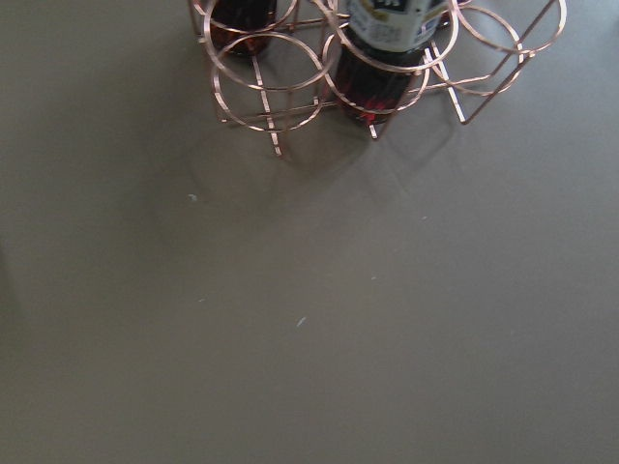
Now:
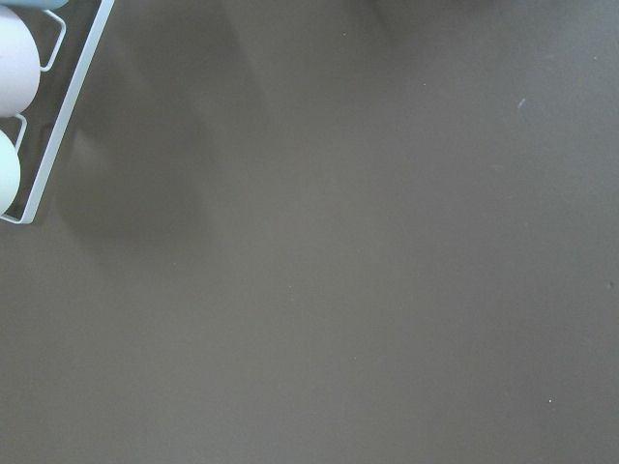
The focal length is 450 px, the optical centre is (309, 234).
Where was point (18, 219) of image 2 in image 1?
out of view
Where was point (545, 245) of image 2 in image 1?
out of view
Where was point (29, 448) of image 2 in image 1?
out of view
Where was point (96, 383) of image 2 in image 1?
out of view
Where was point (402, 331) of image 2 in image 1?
out of view
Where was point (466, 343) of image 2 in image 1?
out of view
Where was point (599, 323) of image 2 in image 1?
out of view
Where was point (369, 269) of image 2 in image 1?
out of view
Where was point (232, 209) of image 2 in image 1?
out of view
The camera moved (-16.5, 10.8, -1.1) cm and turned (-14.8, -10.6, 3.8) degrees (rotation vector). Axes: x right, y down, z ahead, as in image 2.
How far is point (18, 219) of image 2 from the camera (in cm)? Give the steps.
Same point in image 1: out of view, so can't triangulate
Estimated depth ~ 37.9 cm
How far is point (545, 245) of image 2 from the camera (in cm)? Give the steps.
Same point in image 1: out of view, so can't triangulate
Estimated depth ~ 37.2 cm
